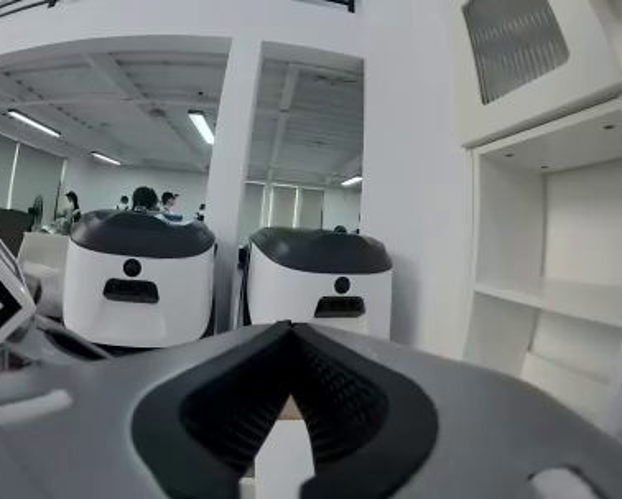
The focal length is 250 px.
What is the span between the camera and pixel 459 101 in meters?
0.39

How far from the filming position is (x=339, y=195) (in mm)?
5962

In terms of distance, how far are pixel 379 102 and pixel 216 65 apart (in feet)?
5.41

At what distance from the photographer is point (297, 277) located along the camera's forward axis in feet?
2.47

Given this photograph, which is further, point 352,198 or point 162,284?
point 352,198

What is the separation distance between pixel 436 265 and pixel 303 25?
5.730 ft

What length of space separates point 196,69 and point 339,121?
1.83 meters

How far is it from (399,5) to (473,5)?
1.04 m

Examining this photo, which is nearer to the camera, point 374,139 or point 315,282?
point 315,282

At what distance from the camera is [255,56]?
4.201ft

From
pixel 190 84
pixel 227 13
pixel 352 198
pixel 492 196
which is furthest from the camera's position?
pixel 352 198

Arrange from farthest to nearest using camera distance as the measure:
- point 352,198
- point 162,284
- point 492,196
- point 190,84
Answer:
point 352,198
point 190,84
point 162,284
point 492,196

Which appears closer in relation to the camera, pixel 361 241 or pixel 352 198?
pixel 361 241

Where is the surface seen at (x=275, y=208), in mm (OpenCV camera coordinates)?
(-834, -963, 5754)

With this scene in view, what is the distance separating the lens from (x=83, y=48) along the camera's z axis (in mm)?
1061

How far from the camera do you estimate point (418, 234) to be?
0.95m

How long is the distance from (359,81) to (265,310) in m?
2.27

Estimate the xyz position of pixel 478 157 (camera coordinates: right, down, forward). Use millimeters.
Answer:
(304, -154, 383)

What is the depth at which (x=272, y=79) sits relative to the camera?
2024mm

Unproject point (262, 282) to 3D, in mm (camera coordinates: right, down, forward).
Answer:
(-158, 110, 813)

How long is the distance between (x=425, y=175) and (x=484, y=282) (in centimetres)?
62.4

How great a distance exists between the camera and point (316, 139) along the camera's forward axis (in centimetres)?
357.0

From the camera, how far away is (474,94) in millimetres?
351
